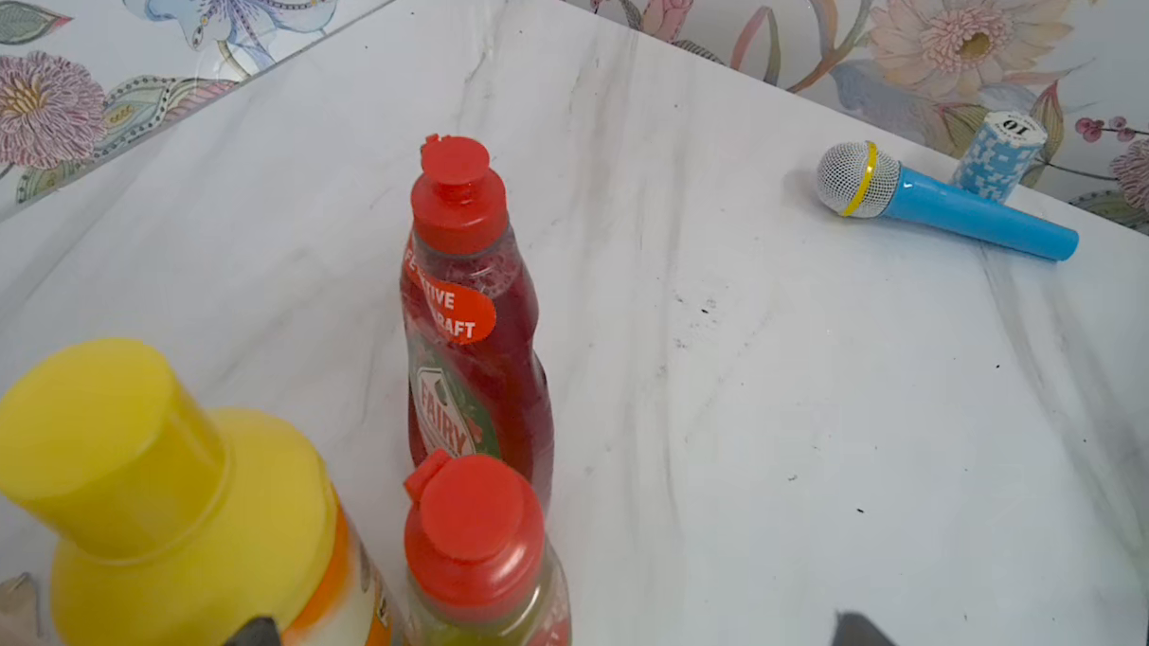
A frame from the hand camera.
Query: Which has fewer pixel columns between it and the image's left edge: the red cap at <457, 198> or the yellow cap at <103, 451>?
Result: The yellow cap.
Query: Suppose a detector swapped the horizontal pixel positions of the dark-red bottle at <469, 293> and the yellow cap at <103, 451>, with x growing rightward. Would the x-value it gives the yellow cap at <103, 451> be too small or too large?
Result: Too large.
Query: First claim: the red cap at <457, 198> is nearer the camera than the yellow cap at <103, 451>. Second claim: the yellow cap at <103, 451> is nearer the camera than the red cap at <457, 198>. Which is true, the second claim or the first claim?
Result: The second claim.
